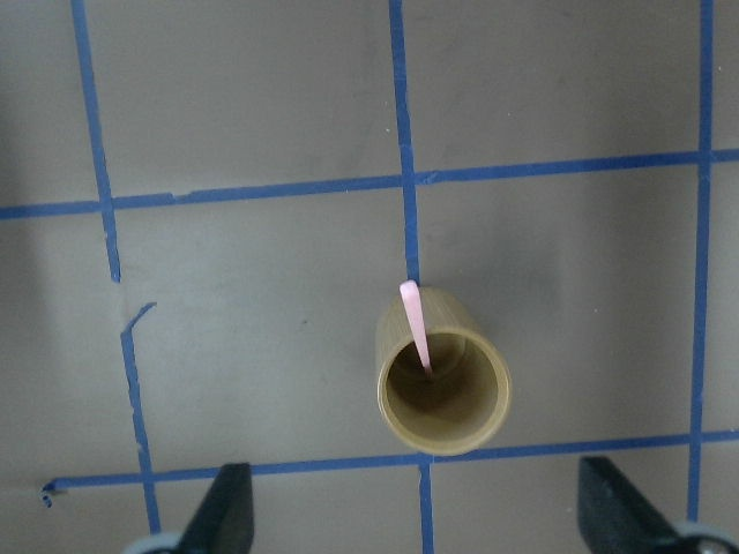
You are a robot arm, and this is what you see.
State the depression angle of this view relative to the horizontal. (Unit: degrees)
80
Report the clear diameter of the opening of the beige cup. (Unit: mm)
75
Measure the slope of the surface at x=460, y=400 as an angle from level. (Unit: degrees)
89
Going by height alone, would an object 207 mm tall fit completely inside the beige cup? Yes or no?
No
